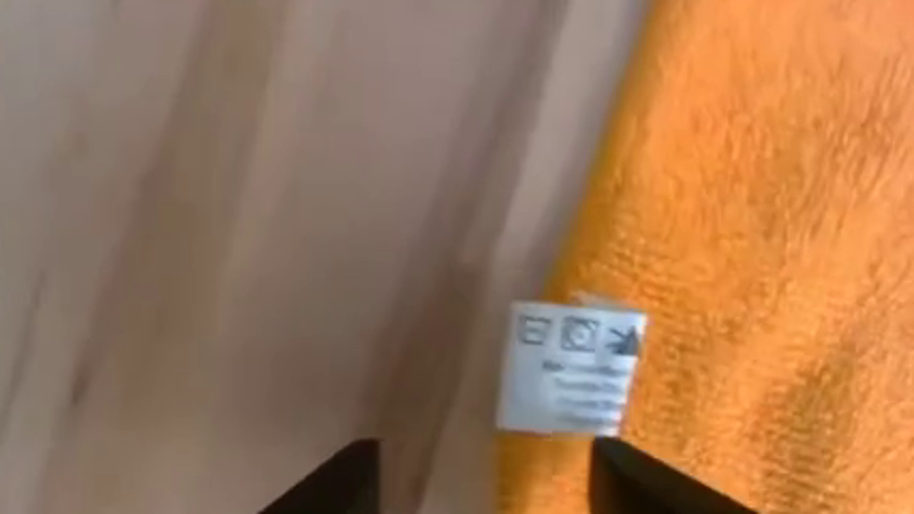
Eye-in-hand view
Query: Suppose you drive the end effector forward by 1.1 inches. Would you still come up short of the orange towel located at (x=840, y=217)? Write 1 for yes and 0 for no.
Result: 0
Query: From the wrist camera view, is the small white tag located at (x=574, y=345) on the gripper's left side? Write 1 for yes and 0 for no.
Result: 0
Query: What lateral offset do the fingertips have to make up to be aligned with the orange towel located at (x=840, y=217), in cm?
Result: 5.6 centimeters right
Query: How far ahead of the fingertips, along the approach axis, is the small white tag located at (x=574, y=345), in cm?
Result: 0.5 centimeters
